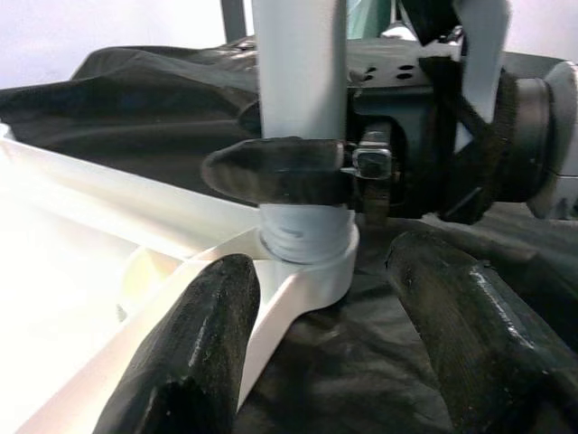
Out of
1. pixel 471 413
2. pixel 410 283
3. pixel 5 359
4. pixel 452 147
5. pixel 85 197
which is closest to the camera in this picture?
pixel 471 413

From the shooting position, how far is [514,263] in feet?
0.82

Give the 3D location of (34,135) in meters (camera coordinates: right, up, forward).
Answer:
(-0.266, 0.083, 0.375)

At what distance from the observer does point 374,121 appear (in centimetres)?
14.9

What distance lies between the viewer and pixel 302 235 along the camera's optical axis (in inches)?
7.42

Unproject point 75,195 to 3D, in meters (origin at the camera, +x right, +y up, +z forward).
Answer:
(-0.158, 0.015, 0.265)

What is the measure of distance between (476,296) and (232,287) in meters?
0.05

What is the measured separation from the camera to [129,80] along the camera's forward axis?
42.9cm

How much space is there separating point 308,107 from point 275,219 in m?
0.06

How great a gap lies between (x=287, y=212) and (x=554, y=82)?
0.12 meters

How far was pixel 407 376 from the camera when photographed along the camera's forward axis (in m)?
0.18

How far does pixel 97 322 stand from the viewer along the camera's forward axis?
7.96 inches

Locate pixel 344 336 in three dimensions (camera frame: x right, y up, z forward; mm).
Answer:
(29, -67, 203)

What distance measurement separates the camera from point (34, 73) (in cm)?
47.7

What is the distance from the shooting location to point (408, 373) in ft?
0.61

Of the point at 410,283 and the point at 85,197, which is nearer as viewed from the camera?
the point at 410,283

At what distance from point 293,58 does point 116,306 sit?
0.16 m

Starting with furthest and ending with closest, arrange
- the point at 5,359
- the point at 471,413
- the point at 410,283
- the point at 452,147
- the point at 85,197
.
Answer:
the point at 85,197
the point at 5,359
the point at 452,147
the point at 410,283
the point at 471,413

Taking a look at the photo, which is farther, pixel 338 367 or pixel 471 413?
pixel 338 367

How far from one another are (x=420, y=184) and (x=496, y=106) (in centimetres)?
3.8

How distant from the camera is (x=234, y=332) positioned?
0.245ft

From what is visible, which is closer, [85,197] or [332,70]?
[332,70]

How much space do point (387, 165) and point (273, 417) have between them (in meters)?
0.13
